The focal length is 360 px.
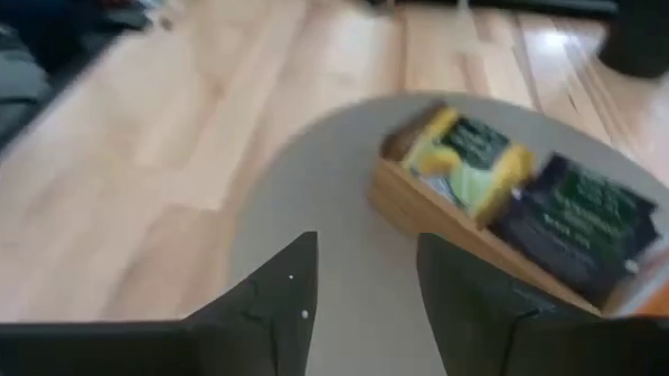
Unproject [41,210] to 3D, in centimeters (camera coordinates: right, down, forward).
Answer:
(-21.8, 1.7, 27.0)

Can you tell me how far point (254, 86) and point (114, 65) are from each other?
15.6 cm

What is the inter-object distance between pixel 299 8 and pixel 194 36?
0.147m

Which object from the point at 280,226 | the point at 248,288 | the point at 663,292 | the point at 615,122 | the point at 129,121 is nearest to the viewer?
the point at 248,288

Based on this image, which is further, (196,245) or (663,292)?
(196,245)

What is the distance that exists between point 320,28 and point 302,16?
0.129 feet

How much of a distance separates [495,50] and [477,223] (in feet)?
1.038

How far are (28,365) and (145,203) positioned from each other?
0.269 metres

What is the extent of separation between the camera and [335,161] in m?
0.314

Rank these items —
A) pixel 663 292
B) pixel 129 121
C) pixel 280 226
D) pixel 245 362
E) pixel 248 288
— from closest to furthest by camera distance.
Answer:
pixel 245 362
pixel 248 288
pixel 663 292
pixel 280 226
pixel 129 121

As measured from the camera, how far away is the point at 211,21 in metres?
0.457

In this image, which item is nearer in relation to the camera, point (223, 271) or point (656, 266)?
point (656, 266)

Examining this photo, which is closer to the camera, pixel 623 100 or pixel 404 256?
pixel 404 256

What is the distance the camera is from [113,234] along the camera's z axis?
261 mm

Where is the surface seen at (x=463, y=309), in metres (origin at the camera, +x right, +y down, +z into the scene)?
(0.028, 0.026, 0.078)

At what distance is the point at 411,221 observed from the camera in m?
0.259

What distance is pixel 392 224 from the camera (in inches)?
10.87

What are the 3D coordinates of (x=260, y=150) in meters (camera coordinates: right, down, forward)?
(-0.065, -0.033, 0.320)

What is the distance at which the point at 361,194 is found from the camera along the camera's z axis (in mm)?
293

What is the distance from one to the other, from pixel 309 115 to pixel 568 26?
0.413 metres

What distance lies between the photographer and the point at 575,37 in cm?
48.0

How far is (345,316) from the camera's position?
0.758ft

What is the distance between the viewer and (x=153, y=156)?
310 mm
